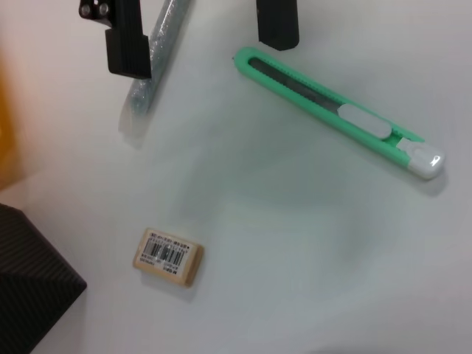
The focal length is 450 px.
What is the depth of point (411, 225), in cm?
22.1
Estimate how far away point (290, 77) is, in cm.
25.5
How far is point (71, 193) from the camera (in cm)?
27.8
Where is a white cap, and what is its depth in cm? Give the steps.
Position in the image: (426, 158)
Edges: (412, 171), (426, 143)
Apparent span = sqrt((426 - 412)^2 + (171 - 143)^2) = 31 px
Physical span ≈ 1.5 cm
Depth = focal length * physical span / apparent span = 450 * 1.5 / 31 = 21.8 cm
